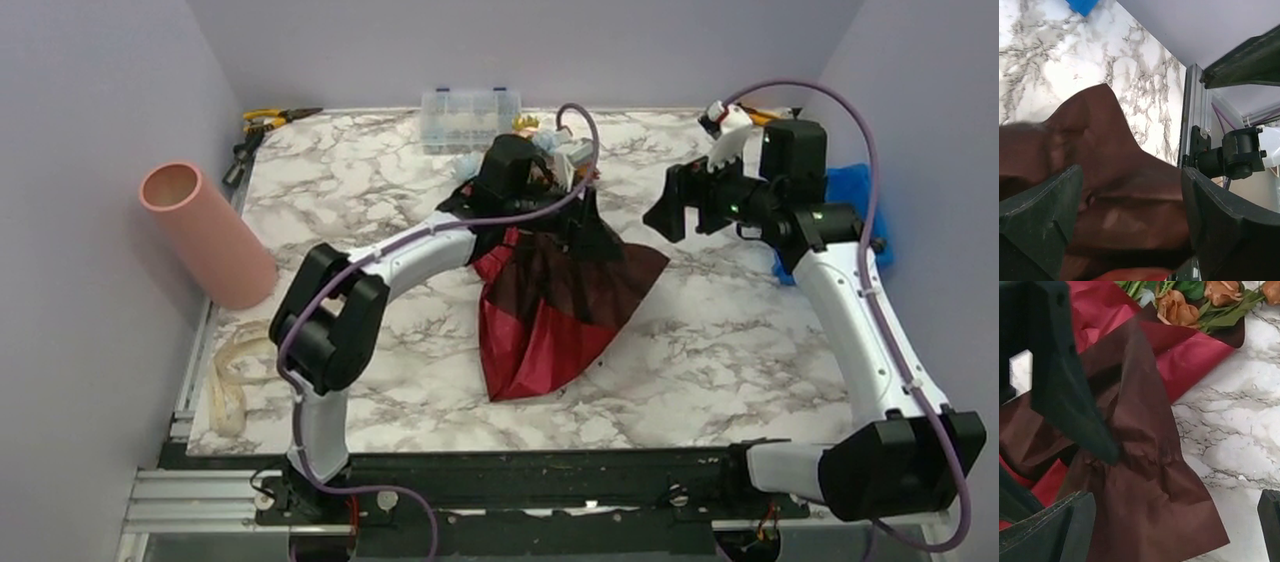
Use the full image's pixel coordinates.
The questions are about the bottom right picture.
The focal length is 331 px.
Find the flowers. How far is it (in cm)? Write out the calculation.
Pixel: (1220, 289)
Edge pixels: (1205, 288), (1239, 288)
Size in the image = 1239 − 1205 = 34 px
True size ≈ 4.0 cm
Distance from the camera = focal length × true size ÷ size in the image = 331 × 4.0 ÷ 34 = 38.9 cm
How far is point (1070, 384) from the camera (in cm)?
21.3
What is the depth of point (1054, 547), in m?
0.106
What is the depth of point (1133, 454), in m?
0.252
